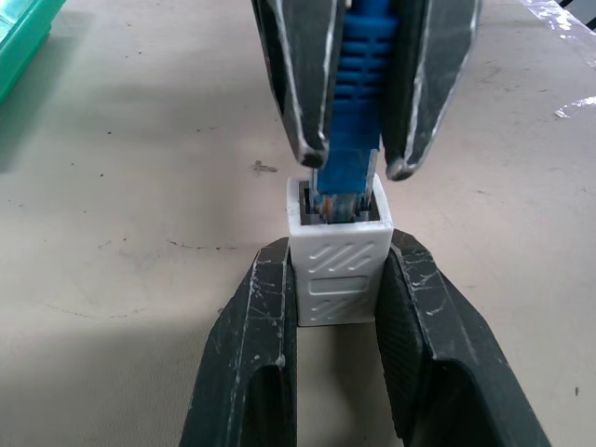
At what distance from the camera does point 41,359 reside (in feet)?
0.27

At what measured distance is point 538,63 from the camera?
16.2 cm

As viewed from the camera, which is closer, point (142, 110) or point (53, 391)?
point (53, 391)

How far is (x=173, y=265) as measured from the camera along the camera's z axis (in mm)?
97

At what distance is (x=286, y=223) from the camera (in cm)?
10.6

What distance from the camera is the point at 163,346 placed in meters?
0.08

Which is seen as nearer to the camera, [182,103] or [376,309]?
[376,309]

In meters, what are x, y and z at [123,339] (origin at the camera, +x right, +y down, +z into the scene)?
(-0.041, 0.027, 0.085)

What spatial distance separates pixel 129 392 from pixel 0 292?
0.05 metres

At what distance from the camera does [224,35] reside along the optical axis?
17.2 cm

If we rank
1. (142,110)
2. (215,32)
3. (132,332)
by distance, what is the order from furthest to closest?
(215,32) → (142,110) → (132,332)

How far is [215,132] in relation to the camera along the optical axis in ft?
0.42

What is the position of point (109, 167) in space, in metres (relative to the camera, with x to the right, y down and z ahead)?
(-0.061, -0.019, 0.119)

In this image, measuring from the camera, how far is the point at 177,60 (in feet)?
0.52

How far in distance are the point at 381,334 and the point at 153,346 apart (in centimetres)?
5.2

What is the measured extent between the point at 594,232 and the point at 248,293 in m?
0.10

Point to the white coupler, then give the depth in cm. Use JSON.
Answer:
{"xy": [338, 265], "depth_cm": 7.9}

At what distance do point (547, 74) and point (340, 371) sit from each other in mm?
158
